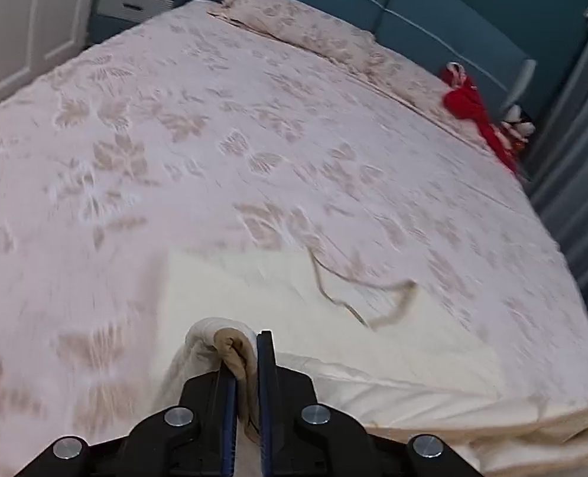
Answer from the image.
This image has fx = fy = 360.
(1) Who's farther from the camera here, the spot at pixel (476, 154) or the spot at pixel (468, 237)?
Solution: The spot at pixel (476, 154)
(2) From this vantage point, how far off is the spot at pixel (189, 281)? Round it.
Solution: Approx. 0.39 m
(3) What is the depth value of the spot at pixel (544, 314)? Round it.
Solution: Approx. 0.79 m
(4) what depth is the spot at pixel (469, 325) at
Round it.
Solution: Approx. 0.58 m
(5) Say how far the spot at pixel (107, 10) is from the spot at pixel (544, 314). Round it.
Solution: Approx. 2.17 m
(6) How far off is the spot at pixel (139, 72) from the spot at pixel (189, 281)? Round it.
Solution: Approx. 0.54 m
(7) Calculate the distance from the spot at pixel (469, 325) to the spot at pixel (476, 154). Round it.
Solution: Approx. 1.17 m
